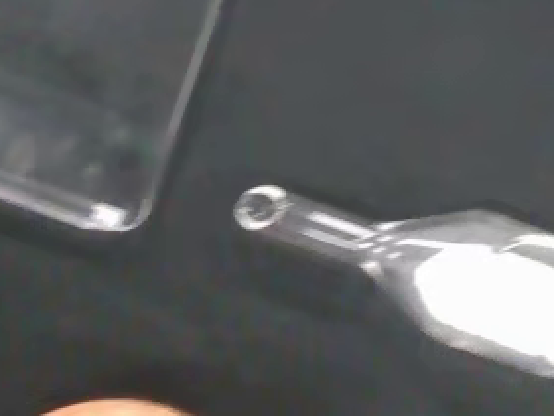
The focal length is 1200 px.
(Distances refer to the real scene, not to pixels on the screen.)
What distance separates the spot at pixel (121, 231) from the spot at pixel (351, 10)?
Approx. 0.093 meters
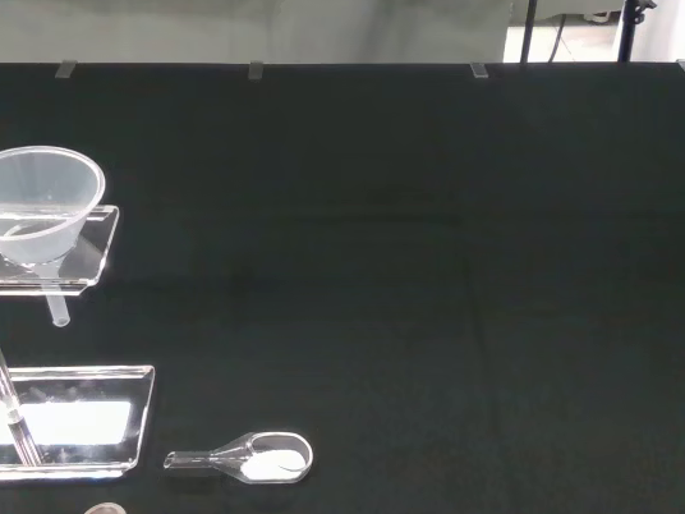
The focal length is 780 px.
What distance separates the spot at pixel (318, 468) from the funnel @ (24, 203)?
Approx. 0.273 meters
